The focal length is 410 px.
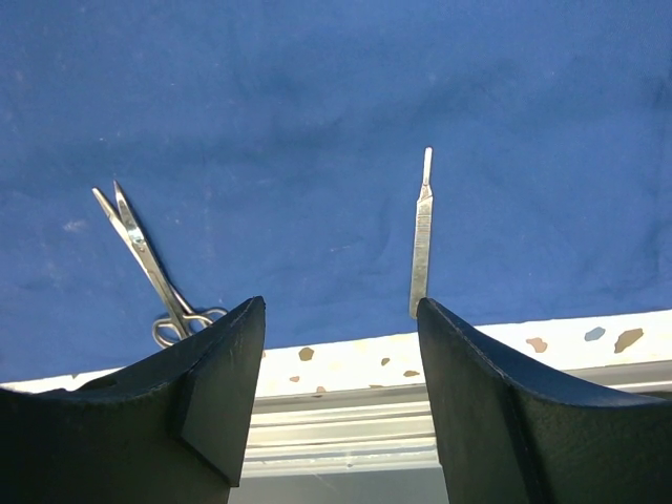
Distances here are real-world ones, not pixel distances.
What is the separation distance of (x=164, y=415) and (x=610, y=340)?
33.6 cm

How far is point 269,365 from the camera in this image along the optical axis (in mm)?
345

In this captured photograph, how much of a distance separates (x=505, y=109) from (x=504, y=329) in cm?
16.3

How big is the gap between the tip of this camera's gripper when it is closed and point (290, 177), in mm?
126

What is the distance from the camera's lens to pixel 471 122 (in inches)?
8.96

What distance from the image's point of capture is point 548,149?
0.233m

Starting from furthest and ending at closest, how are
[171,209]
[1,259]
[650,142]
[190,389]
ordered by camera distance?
[1,259] → [171,209] → [650,142] → [190,389]

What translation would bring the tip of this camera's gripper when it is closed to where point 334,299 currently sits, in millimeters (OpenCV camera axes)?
(-6, 12, 150)

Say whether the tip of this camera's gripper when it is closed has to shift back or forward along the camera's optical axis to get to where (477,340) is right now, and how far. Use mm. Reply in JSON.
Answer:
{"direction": "back", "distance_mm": 49}

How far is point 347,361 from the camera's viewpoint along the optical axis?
0.337 meters

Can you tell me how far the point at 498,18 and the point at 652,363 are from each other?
0.284 metres

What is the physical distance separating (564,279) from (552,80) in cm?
12.8

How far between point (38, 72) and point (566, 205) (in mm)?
313

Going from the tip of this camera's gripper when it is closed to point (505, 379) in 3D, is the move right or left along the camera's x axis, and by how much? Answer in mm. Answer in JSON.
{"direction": "right", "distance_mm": 31}

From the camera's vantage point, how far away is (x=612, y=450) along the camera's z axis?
0.154 ft

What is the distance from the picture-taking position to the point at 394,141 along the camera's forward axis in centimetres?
23.6

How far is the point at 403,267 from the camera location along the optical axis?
281 mm

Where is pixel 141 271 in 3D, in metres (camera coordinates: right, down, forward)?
(-0.147, 0.009, 0.297)

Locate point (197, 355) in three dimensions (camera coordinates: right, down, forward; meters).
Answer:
(-0.032, 0.021, 0.091)

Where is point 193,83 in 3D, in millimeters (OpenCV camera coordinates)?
(-82, -96, 224)

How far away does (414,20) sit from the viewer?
8.03 inches

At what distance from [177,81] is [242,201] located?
76mm

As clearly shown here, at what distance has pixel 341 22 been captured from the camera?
0.206 meters

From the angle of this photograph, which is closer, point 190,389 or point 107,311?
point 190,389

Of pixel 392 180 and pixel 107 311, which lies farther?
pixel 107 311

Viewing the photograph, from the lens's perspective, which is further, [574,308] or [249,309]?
[574,308]

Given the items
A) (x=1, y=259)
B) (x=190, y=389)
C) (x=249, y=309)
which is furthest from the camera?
(x=1, y=259)
